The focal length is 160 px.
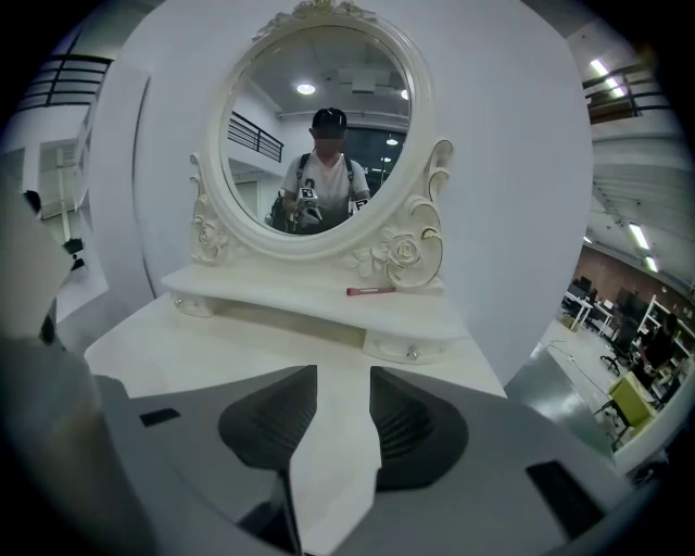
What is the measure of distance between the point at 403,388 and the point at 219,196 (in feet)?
1.608

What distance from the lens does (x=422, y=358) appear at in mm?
274

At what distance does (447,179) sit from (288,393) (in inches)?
14.98

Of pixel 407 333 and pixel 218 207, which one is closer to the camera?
pixel 407 333

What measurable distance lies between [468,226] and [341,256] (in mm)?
285

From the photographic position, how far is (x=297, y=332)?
1.140 feet

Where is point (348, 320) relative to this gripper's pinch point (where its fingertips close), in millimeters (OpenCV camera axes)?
(13, 3, 162)

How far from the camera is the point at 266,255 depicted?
1.201 ft

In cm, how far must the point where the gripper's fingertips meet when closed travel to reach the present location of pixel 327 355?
21.1

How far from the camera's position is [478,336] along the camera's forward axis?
394mm

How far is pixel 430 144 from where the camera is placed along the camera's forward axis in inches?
8.67

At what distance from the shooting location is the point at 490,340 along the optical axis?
0.397m

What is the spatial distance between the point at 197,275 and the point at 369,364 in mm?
483

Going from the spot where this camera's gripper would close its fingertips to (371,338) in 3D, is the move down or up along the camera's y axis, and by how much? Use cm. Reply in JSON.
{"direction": "down", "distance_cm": 4.0}

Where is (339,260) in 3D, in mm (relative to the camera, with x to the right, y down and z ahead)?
(-11, -58, 349)

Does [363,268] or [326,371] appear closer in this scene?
[326,371]

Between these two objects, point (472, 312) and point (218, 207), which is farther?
point (472, 312)

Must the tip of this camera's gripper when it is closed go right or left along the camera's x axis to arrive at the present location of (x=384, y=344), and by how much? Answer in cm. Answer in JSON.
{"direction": "right", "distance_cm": 8.0}

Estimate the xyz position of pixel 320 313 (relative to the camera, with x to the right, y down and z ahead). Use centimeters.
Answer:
(-4.0, 4.5, 27.7)

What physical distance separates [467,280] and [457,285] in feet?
0.091

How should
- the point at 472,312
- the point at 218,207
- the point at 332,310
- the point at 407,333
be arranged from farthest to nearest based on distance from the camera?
1. the point at 472,312
2. the point at 218,207
3. the point at 332,310
4. the point at 407,333

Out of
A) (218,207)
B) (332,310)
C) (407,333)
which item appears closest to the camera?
(407,333)

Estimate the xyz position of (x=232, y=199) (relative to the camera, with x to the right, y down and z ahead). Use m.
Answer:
(-0.279, -0.220, 0.335)

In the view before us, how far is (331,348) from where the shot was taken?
319mm

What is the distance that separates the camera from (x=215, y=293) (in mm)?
293

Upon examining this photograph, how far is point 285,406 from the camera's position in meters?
0.072

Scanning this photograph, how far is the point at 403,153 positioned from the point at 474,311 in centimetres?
40.9
